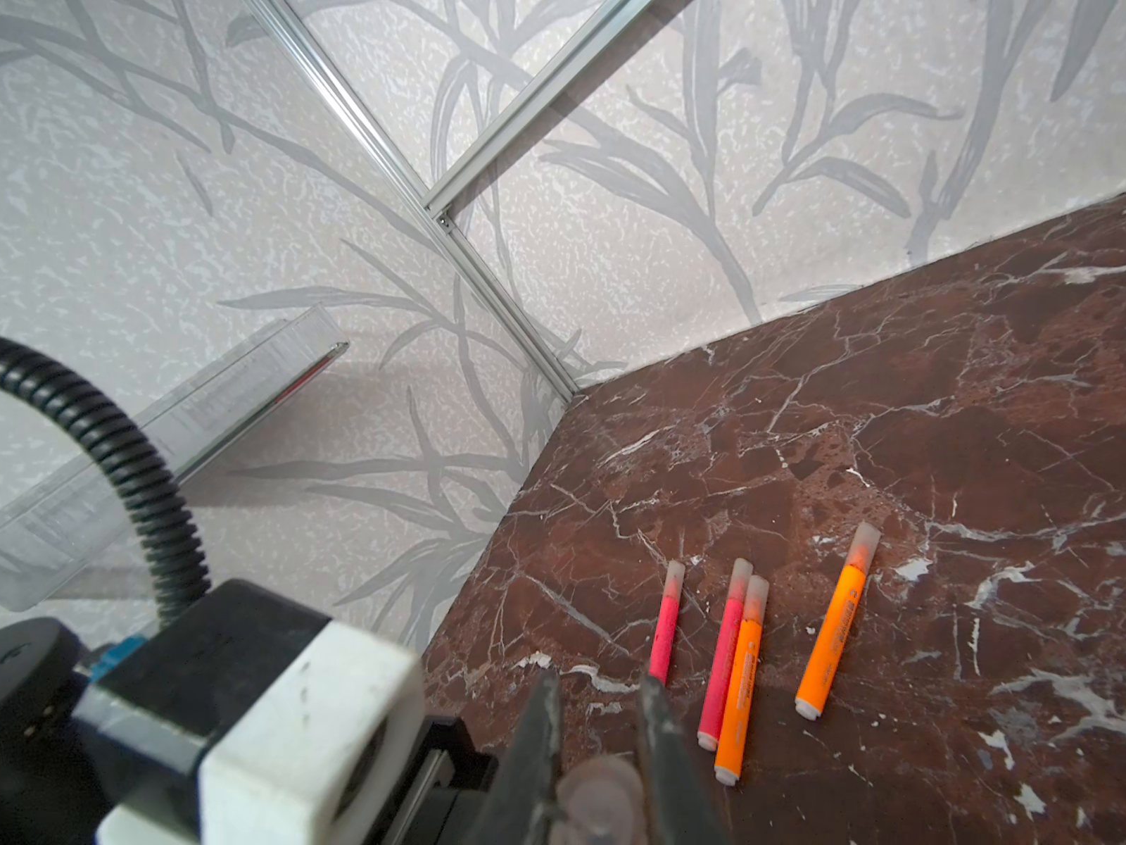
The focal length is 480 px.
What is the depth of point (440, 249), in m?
0.818
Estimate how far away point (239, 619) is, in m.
0.092
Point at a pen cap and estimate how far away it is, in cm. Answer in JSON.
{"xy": [757, 593], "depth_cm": 36.6}
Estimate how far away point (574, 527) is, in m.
0.603
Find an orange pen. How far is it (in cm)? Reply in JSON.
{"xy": [832, 638], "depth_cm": 30.8}
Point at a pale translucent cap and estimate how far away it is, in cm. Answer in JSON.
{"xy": [673, 567], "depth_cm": 43.4}
